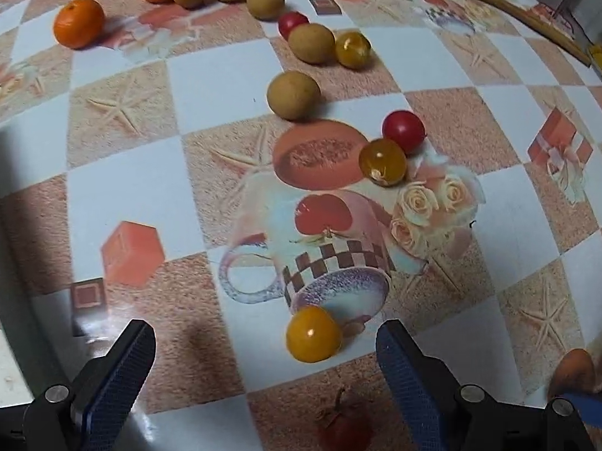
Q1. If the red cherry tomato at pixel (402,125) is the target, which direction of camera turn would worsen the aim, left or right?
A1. left

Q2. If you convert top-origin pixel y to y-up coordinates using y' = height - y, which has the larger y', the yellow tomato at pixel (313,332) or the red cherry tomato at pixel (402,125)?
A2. the red cherry tomato

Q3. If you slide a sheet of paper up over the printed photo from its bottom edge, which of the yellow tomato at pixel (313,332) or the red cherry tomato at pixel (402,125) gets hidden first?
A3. the yellow tomato

